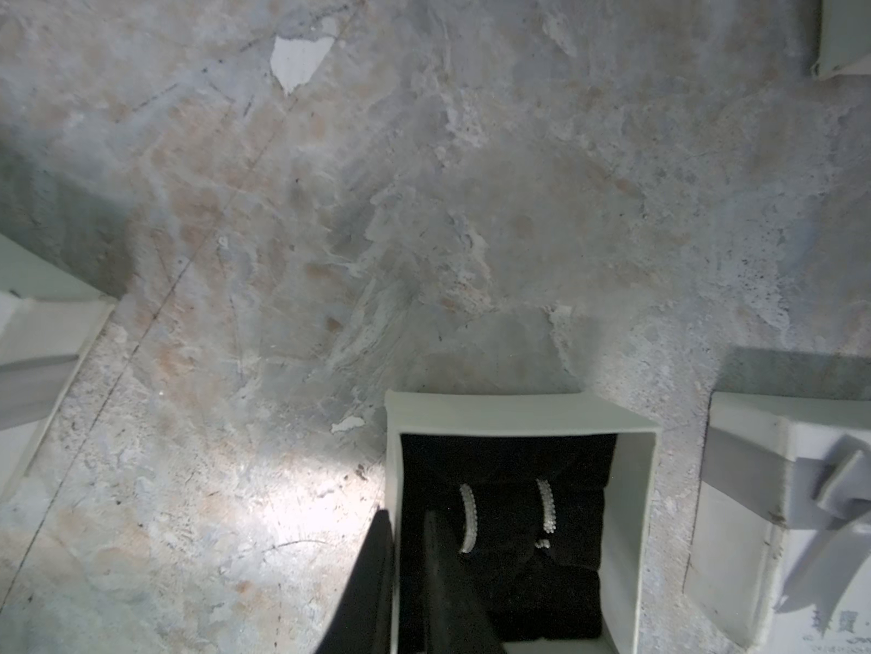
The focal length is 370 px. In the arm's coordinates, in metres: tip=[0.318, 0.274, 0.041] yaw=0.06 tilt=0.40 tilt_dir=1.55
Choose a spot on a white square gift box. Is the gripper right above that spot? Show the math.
White square gift box: at (802, 564)
Spot straight below the gripper: (404, 513)
Error right in the image ≈ 0.125 m
Error up in the image ≈ -0.020 m
Image right, in the arm's axes = (cos(yaw), sin(yaw)) = (cos(0.06), sin(0.06)) = (0.998, 0.060)
Image up, in the arm's axes = (-sin(yaw), cos(yaw)) = (-0.060, 0.998)
Move = error right · image right + error up · image up = 0.125 · (0.998, 0.060) + (-0.020) · (-0.060, 0.998) = (0.126, -0.012) m
Target = tip + move = (0.318, 0.274) + (0.126, -0.012) = (0.444, 0.262) m
Length of the move = √(0.126² + (-0.012)²) = 0.127 m
Lined up (within 0.02 m)? 0.127 ≥ 0.02, so no
